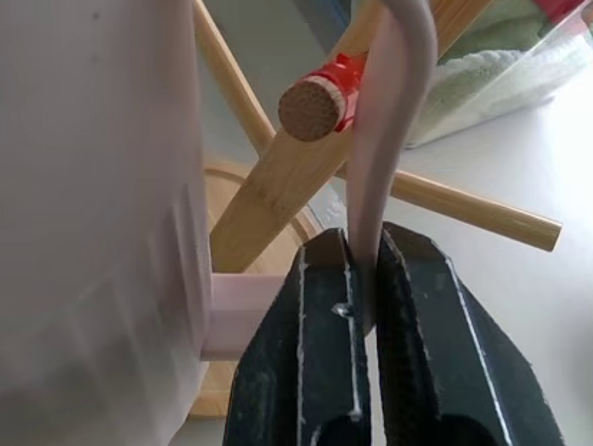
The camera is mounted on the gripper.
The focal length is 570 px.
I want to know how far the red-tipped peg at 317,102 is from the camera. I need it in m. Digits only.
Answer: 0.102
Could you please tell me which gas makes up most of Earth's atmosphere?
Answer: Nitrogen gas
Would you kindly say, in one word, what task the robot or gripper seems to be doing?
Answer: Hanging
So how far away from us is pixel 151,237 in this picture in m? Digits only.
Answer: 0.084
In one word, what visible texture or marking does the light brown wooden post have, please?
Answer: Grain
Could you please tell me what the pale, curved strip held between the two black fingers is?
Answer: It is the handle of a pale cup or mug.
